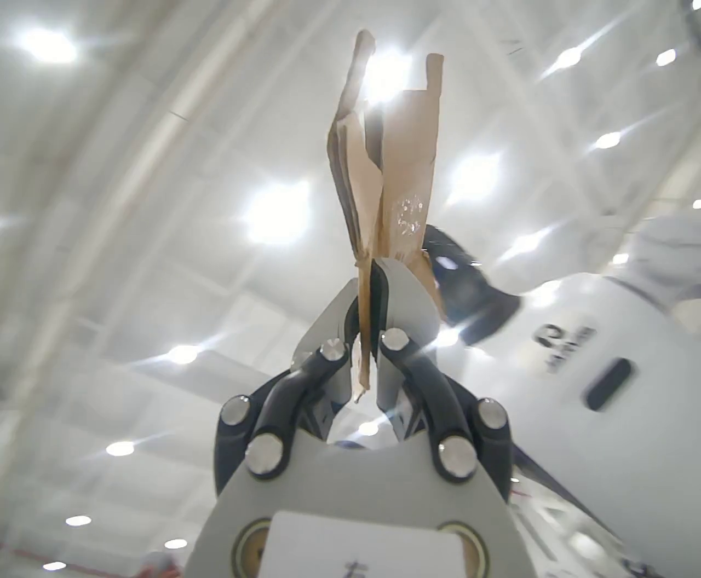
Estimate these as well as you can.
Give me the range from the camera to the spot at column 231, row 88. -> Around 319.3 centimetres
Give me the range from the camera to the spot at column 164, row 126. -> Around 305.8 centimetres
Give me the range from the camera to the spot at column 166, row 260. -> Around 362.1 centimetres
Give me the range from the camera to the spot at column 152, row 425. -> Around 390.6 centimetres
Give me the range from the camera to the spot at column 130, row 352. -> Around 373.7 centimetres
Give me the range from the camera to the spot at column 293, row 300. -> Around 428.0 centimetres
